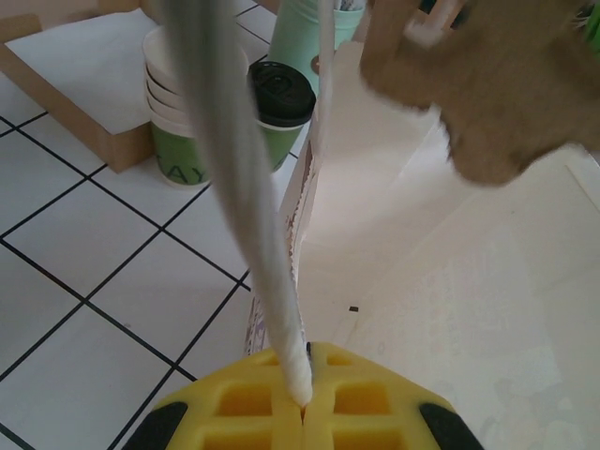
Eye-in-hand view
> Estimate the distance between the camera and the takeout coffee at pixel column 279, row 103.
37.0 centimetres
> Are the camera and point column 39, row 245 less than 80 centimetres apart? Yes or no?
yes
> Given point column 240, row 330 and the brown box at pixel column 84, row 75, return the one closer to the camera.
point column 240, row 330
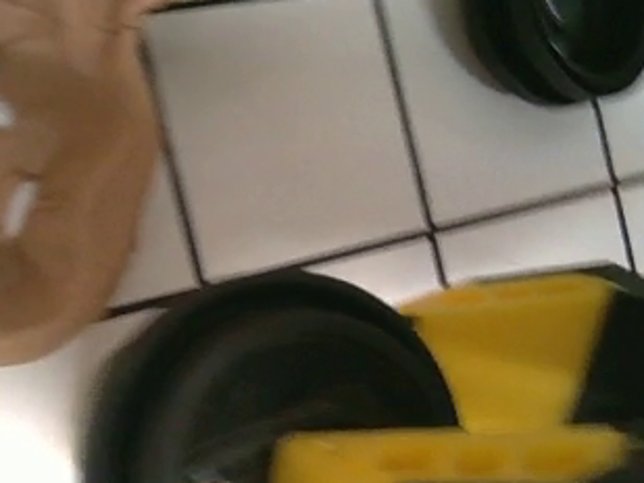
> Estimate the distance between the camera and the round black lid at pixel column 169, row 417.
15.3 centimetres
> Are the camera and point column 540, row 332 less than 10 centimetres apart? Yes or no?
no
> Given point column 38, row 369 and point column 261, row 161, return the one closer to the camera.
point column 38, row 369
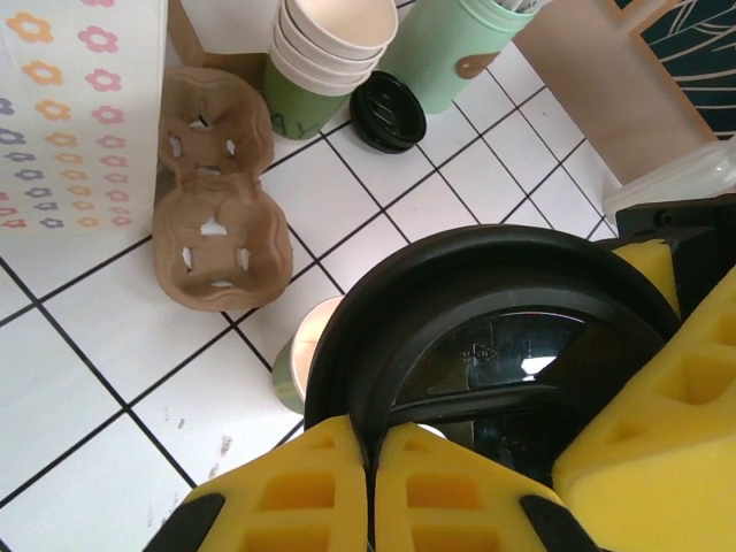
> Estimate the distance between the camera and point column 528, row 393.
9.6 centimetres
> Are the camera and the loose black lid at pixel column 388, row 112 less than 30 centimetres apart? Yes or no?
no
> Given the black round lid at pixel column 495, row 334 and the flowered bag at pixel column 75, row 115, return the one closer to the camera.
the black round lid
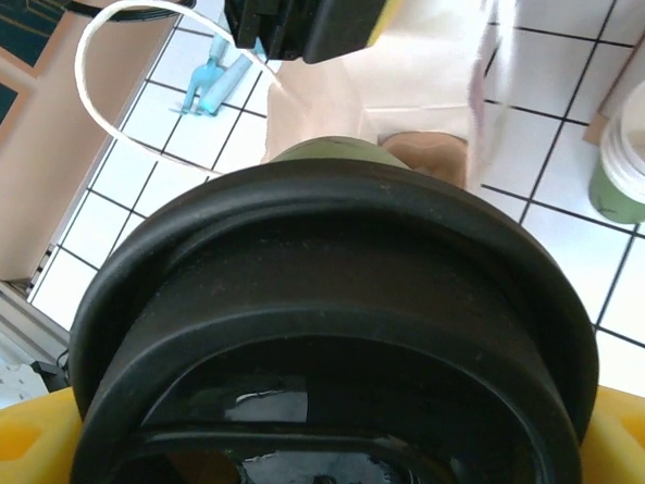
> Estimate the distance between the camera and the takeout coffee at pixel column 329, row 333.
5.5 centimetres
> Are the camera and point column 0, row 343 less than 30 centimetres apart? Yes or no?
no
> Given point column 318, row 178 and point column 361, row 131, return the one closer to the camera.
point column 318, row 178
